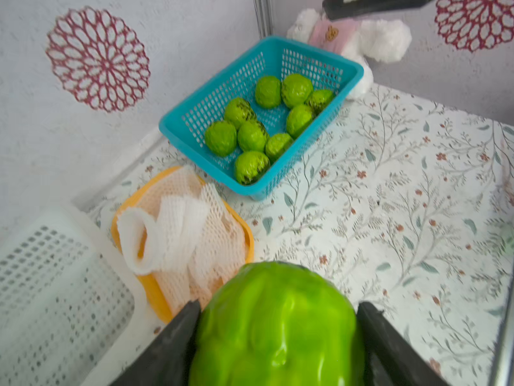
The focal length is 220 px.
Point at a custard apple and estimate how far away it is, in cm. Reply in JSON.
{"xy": [278, 331], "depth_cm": 6.5}
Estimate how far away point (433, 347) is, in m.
0.293
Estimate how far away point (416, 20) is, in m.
0.455
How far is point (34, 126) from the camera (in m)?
0.374
